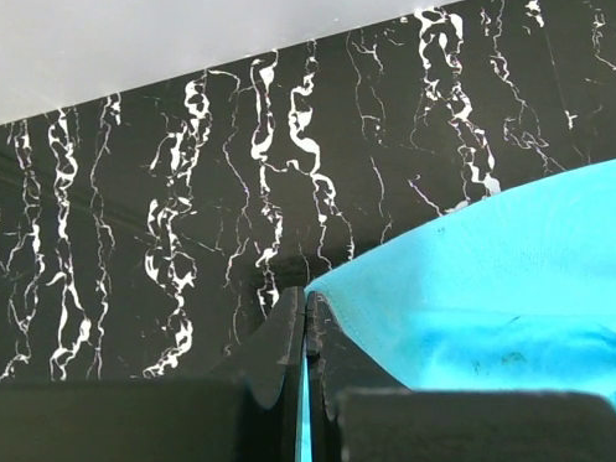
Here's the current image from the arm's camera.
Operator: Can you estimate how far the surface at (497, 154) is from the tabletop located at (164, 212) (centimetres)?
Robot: They're about 30.3 centimeters apart.
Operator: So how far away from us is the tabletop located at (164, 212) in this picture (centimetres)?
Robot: It's 46.3 centimeters away.
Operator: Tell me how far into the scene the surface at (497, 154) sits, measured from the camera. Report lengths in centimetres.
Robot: 39.0 centimeters from the camera.
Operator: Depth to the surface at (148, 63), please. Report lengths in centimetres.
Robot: Estimated at 47.1 centimeters.
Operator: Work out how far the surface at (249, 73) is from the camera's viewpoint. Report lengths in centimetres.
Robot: Roughly 47.2 centimeters from the viewpoint.
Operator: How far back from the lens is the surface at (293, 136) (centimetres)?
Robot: It's 44.3 centimeters away.
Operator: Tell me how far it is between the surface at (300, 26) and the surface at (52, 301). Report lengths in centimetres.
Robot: It's about 35.6 centimeters.
